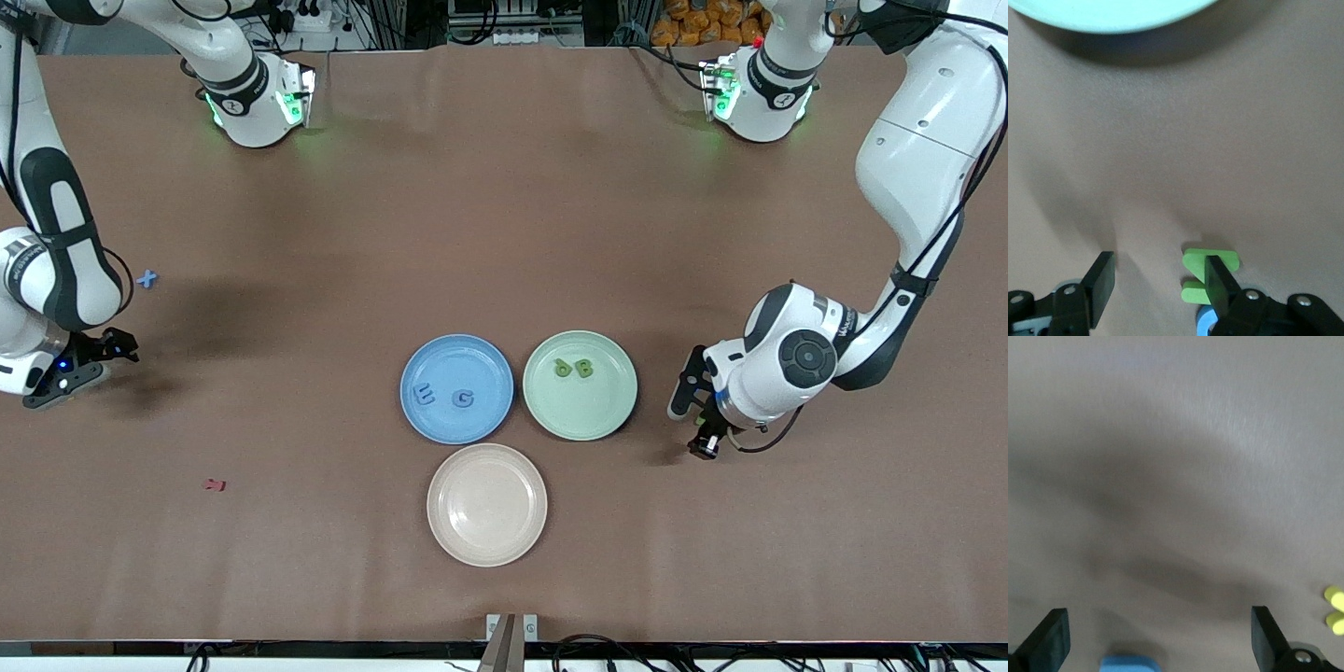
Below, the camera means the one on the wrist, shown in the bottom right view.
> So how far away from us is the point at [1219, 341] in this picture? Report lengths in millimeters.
It's about 148 millimeters away.
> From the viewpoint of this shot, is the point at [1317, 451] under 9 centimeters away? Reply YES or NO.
NO
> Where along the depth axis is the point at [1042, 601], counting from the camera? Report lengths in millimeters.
It's roughly 171 millimeters from the lens.
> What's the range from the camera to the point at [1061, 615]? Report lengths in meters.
Somewhere near 0.142 meters.
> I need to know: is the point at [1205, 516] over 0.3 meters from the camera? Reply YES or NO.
NO
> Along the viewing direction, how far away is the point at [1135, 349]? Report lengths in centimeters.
The point at [1135, 349] sits about 14.9 centimeters away.
